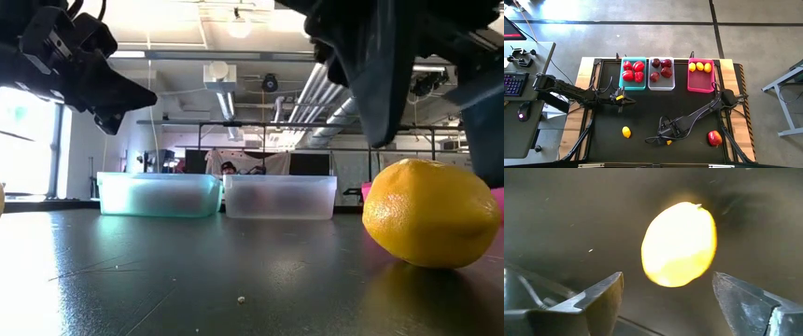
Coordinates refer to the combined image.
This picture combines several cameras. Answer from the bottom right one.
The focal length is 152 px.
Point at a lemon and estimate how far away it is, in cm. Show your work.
Location: (679, 243)
Opposite edges: (678, 203), (678, 286)
Span in pixels = 286 - 203 = 83 px
True span ~ 6.7 cm
Distance = focal length * true span / span in pixels = 152 * 6.7 / 83 = 12.3 cm
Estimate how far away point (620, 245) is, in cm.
16.7
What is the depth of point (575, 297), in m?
0.068
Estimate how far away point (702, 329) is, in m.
0.204
